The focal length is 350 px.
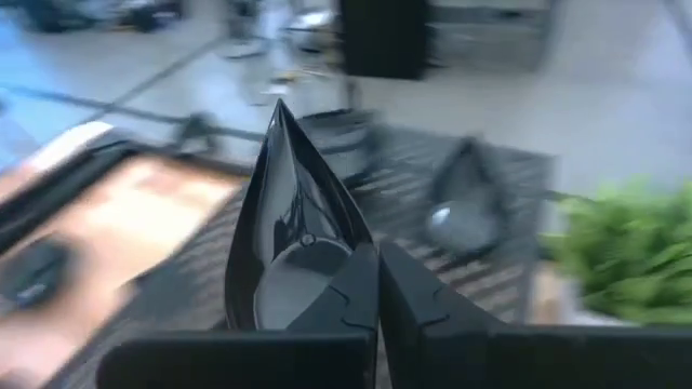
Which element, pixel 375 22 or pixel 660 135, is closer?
pixel 660 135

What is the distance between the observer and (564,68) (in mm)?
2227

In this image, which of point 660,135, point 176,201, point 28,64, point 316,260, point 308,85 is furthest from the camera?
point 28,64

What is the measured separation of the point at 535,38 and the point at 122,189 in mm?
2581

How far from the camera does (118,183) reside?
0.516m

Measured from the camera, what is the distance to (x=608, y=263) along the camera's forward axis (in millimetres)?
232

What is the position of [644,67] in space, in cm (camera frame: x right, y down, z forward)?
(186.3, -79.2, 214.0)

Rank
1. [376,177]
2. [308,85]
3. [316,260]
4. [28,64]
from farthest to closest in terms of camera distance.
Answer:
[28,64] → [308,85] → [376,177] → [316,260]

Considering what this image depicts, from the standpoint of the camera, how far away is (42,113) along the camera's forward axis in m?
2.496

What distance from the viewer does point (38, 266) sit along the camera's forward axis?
1.282ft

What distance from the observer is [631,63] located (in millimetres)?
2183

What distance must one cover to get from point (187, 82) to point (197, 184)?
8.162 ft

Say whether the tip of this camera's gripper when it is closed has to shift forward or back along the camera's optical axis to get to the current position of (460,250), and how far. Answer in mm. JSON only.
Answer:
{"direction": "forward", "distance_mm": 108}

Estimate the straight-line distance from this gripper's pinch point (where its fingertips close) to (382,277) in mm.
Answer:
24

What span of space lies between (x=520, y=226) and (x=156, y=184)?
47.8cm

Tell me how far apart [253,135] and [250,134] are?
1.06 inches

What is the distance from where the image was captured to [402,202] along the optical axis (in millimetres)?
251

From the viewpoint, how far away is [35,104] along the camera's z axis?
2621 mm

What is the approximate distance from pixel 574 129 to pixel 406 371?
6.970 feet

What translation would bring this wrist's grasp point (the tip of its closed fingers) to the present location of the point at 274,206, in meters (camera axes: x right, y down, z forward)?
(-0.035, -0.015, 0.017)

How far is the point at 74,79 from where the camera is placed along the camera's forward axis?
2.876 m

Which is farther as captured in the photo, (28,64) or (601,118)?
(28,64)

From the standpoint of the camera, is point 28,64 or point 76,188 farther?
point 28,64

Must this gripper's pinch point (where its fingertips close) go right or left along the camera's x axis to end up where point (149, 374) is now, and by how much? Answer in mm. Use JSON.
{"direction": "left", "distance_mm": 30}

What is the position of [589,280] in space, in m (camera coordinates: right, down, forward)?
(0.169, 0.058, 0.238)

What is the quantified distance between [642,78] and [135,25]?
4.347 m

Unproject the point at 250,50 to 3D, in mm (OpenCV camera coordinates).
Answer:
(-782, -1231, 2948)
